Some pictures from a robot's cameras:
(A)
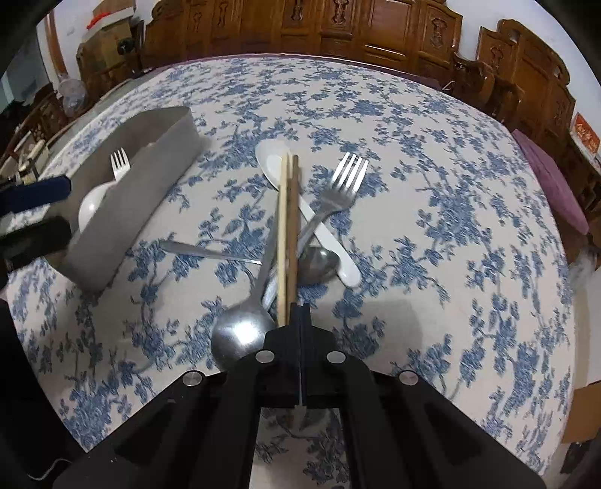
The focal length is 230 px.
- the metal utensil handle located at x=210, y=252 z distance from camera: 167 mm
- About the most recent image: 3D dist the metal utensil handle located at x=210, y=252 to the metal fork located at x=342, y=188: 122 mm
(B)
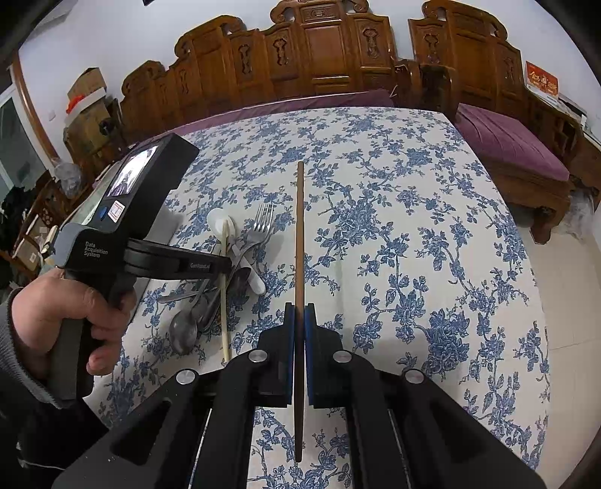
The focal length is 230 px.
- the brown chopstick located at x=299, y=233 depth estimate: 150 mm
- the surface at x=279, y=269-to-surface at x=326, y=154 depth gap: 131 mm
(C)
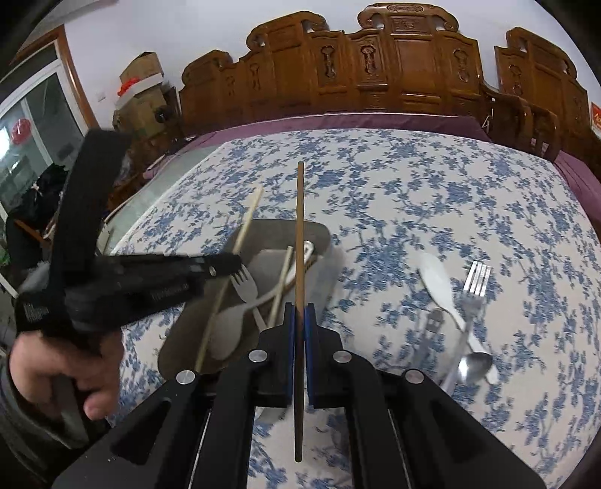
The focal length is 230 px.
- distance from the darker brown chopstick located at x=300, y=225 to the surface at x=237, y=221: 254 mm
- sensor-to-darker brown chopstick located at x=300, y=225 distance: 154 mm
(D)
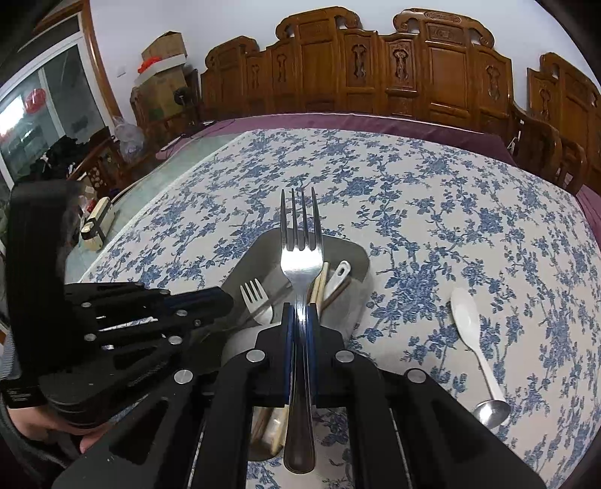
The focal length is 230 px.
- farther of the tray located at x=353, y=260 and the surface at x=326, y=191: The surface at x=326, y=191
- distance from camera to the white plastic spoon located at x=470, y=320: 183 mm
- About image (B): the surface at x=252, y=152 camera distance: 454 mm
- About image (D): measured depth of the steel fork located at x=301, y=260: 138 mm
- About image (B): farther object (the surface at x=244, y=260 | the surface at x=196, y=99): The surface at x=196, y=99
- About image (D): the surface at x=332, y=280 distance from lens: 242 mm
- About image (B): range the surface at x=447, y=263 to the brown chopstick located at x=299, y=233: 176 mm
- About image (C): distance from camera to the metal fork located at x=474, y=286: 200 mm
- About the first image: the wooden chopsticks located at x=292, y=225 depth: 156 mm
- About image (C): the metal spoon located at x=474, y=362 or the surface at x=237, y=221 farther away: The surface at x=237, y=221
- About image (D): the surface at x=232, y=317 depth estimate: 229 mm
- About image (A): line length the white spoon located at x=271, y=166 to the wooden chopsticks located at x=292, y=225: 78 mm
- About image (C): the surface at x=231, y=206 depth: 417 mm
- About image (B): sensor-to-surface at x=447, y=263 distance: 215 mm
